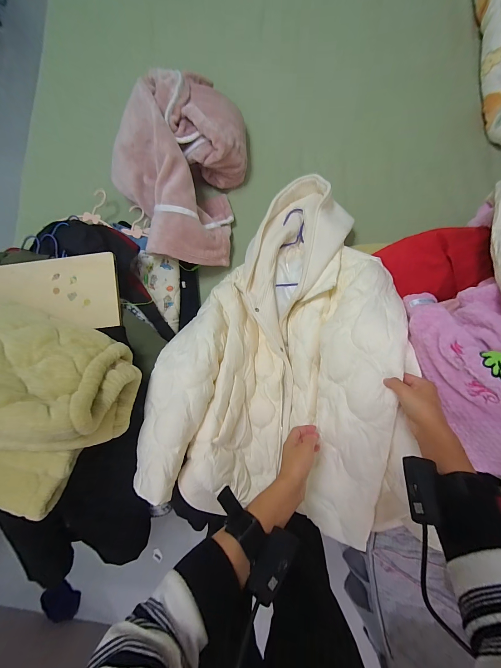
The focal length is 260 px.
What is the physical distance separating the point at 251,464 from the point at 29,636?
1.288m

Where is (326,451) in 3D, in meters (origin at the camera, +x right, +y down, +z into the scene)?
(0.147, 0.227, 0.507)

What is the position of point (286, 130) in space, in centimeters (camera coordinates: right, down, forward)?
(10.4, -59.7, 76.8)

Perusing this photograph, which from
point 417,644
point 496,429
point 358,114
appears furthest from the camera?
point 358,114

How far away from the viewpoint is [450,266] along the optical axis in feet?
1.658

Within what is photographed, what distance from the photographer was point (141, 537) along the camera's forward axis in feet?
2.137

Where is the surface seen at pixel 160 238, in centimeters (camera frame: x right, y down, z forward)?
(-20.8, -22.2, 60.7)

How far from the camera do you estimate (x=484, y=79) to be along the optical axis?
26.56 inches

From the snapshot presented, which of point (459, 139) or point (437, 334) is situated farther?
point (459, 139)

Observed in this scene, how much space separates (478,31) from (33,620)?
244.4 cm

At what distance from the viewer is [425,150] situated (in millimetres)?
673

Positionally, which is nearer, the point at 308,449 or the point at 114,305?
the point at 308,449

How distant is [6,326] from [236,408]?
455mm

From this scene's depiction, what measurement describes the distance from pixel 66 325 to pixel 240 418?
40.3cm

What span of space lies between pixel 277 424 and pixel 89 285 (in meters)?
0.527

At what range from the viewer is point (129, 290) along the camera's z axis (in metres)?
0.630

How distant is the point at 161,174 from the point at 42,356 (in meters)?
0.476

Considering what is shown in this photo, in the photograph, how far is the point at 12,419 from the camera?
387mm

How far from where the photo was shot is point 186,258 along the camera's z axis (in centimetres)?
63.3

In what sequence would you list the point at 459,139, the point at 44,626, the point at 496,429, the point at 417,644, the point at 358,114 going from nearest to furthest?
the point at 496,429
the point at 417,644
the point at 459,139
the point at 358,114
the point at 44,626

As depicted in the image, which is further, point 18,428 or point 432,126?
point 432,126

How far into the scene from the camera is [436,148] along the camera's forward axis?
2.175 feet

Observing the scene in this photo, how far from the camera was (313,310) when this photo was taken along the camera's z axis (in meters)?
0.588
